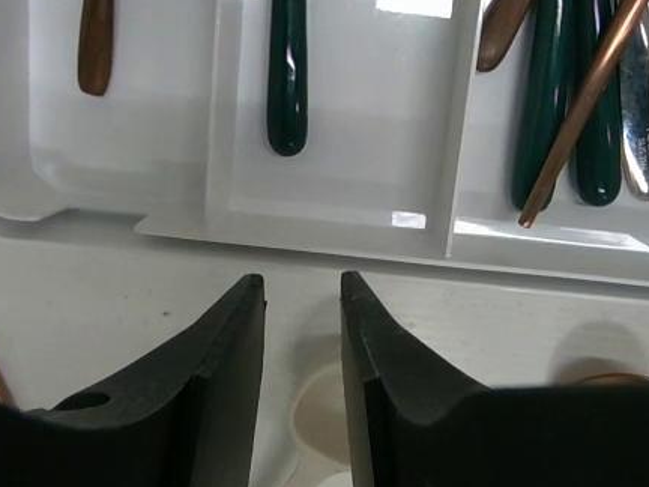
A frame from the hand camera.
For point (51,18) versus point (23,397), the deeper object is point (23,397).
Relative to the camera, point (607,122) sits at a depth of 0.197 m.
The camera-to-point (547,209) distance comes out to 0.218 m.
